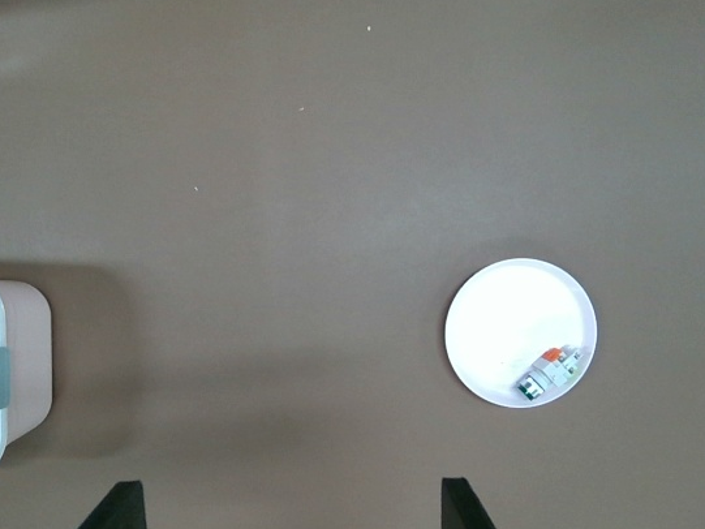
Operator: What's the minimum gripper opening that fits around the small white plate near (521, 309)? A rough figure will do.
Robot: ~183 mm
